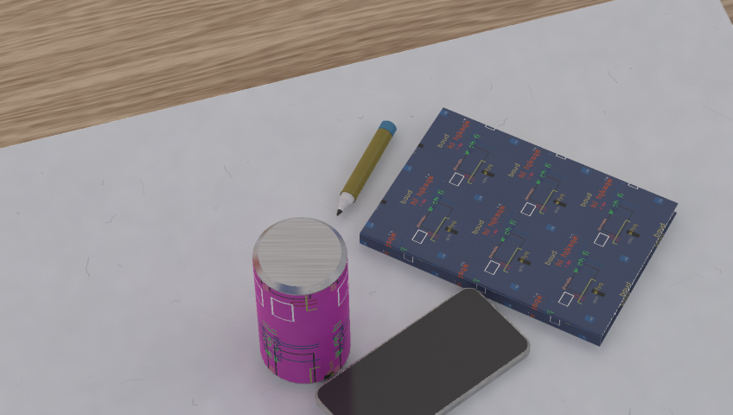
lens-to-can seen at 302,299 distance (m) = 1.76
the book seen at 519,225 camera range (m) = 1.92
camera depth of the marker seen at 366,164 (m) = 1.96
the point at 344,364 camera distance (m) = 1.86
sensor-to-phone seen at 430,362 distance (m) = 1.85
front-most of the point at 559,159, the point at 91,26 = point at 559,159
